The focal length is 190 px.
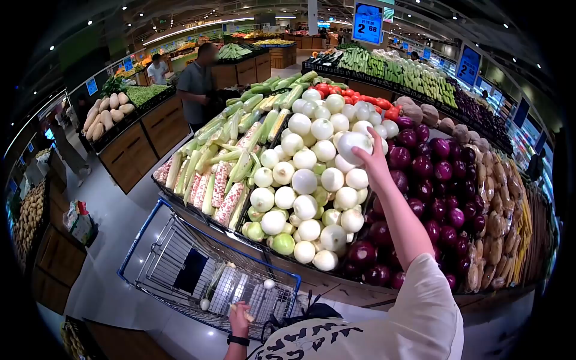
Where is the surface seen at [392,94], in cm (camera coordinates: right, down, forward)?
(179.2, -137.1, 255.2)

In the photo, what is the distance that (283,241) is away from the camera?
0.644 metres

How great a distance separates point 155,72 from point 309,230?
3.917m

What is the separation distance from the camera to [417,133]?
2.380ft

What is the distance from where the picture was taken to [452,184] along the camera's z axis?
60.1 centimetres

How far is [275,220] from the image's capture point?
0.656m

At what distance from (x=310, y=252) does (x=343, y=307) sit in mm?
1140

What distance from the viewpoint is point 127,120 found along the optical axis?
1.658 m

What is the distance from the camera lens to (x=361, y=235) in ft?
2.087

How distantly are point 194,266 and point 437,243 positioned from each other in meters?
1.190

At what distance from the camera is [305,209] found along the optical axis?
631mm

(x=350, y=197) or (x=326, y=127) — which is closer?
(x=350, y=197)

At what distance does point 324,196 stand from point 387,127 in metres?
0.431

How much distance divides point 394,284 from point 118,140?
2.852 meters

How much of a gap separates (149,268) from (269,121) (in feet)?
3.097

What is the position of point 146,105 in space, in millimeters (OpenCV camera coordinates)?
(-1977, -979, 1899)

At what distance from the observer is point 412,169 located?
23.61 inches

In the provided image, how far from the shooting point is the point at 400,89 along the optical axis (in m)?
2.281

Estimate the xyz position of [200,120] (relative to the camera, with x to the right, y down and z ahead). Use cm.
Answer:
(-87.0, -54.7, 165.9)
